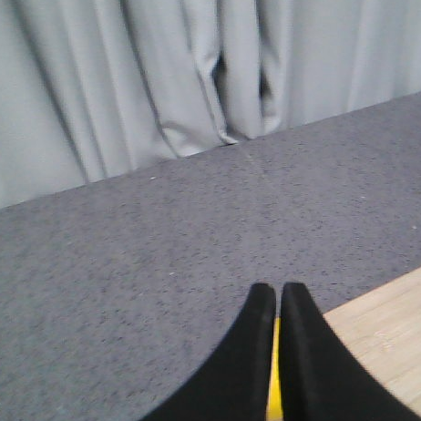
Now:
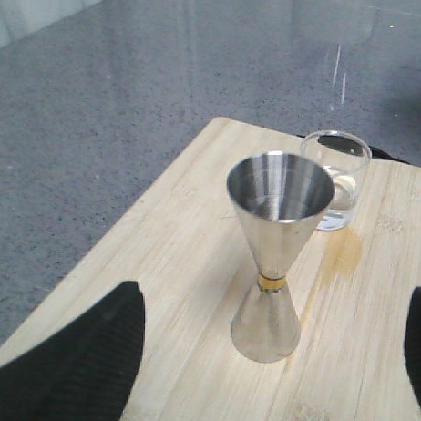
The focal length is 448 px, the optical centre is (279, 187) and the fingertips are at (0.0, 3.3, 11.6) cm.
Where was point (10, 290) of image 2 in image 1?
[338, 280]
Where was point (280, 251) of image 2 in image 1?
out of view
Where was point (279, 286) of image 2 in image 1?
out of view
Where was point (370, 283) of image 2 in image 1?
out of view
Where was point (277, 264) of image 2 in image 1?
out of view
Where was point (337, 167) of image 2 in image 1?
out of view
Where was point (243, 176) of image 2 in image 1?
out of view
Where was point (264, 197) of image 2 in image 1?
out of view
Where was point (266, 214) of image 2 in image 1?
out of view
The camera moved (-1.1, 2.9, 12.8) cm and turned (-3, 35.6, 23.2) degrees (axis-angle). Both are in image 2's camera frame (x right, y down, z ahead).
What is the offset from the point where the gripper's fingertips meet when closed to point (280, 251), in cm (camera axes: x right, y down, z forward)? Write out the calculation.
Same point in image 1: out of view, so can't triangulate
Depth by eye ~ 19.8 cm
Right of the camera = (x - centre x) * depth / focal length = (280 - 279) * 19.8 / 448 = 0.0 cm
Down from the camera = (y - centre y) * depth / focal length = (251 - 187) * 19.8 / 448 = 2.8 cm
From the fingertips = (right, down, depth) - fingertips = (0.0, 2.8, 19.8) - (0.0, 3.3, 11.6) = (0.0, -0.5, 8.2) cm
Between the fingers? no
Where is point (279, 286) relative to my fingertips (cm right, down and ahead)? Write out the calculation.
Same point in image 1: out of view, so can't triangulate
Depth by eye ~ 22.9 cm
Right of the camera = (x - centre x) * depth / focal length = (279 - 279) * 22.9 / 448 = 0.0 cm
Down from the camera = (y - centre y) * depth / focal length = (286 - 187) * 22.9 / 448 = 5.1 cm
From the fingertips = (right, down, depth) - fingertips = (0.0, 5.1, 22.9) - (0.0, 3.3, 11.6) = (0.0, 1.8, 11.3) cm
Between the fingers? no
